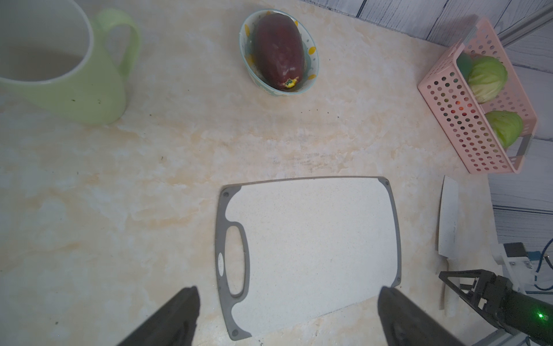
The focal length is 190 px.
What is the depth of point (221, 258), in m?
0.266
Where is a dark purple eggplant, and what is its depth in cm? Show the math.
Pixel: (277, 39)
Edge pixels: (254, 56), (302, 48)
Span in the image = sqrt((302 - 254)**2 + (56 - 48)**2) = 49 px
Real span ~ 6.8 cm
Distance from the camera = focal length * real span / span in the image = 190 * 6.8 / 49 = 26.4 cm
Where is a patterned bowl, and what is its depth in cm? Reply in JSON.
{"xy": [250, 23], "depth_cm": 27.0}
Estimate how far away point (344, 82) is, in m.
0.383
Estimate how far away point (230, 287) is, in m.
0.268
